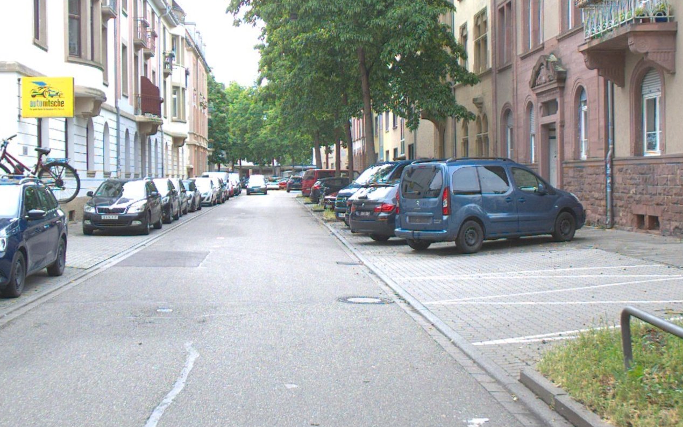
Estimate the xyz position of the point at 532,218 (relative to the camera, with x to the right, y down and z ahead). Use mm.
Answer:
(3957, 95, 18298)

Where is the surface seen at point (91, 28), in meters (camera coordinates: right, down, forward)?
(-8.45, -5.95, 28.83)

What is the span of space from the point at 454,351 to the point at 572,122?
17.4 m

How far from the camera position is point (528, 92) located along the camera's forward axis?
92.8 ft

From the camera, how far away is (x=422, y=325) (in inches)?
379

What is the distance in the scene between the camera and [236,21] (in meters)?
32.6

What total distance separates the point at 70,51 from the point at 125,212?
29.8 ft

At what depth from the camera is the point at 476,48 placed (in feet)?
118

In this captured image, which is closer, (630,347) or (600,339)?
(630,347)

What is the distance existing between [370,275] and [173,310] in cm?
518

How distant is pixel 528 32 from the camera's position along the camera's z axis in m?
28.7

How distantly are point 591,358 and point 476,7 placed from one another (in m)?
30.6

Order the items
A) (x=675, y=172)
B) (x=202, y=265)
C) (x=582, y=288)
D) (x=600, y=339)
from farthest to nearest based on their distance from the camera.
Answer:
(x=675, y=172) → (x=202, y=265) → (x=582, y=288) → (x=600, y=339)

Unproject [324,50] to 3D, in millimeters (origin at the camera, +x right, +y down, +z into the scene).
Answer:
(-725, -6603, 36573)

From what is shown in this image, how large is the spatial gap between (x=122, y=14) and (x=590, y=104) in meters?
22.7

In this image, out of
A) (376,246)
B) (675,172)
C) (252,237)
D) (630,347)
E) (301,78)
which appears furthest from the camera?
(301,78)

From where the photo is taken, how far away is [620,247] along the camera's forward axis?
59.3 ft

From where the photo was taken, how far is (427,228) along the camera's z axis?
57.3 ft

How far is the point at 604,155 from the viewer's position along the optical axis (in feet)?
72.1

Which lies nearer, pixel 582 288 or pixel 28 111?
pixel 582 288

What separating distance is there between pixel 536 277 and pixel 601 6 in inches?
371

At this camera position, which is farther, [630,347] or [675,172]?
[675,172]

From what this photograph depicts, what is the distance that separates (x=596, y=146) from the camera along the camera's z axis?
74.1ft
